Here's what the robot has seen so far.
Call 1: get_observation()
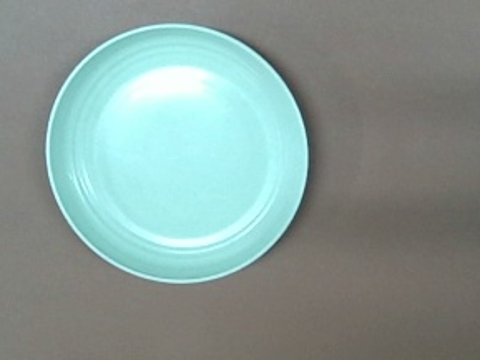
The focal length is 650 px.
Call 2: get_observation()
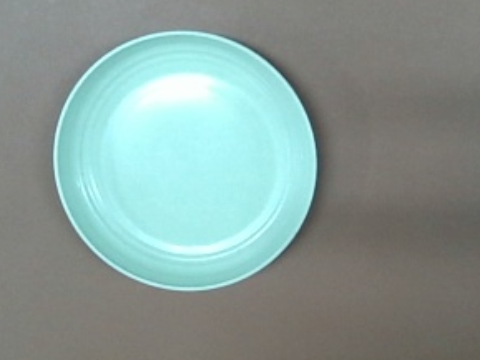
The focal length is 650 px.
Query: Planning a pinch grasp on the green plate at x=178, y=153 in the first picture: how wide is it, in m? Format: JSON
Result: {"estimate_m": 0.200}
